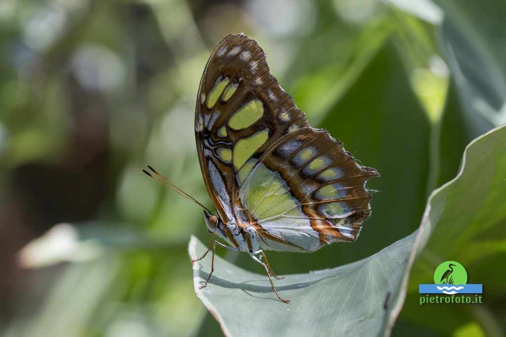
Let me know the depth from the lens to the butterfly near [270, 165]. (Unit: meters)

0.204 m

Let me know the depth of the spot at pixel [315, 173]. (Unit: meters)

0.201 m

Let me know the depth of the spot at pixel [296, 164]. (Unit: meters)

0.202 m

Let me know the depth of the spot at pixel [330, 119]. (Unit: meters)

0.218 m

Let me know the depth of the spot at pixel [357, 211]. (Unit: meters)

0.194 m

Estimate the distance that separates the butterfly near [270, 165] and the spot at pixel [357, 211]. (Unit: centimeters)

2.4 cm

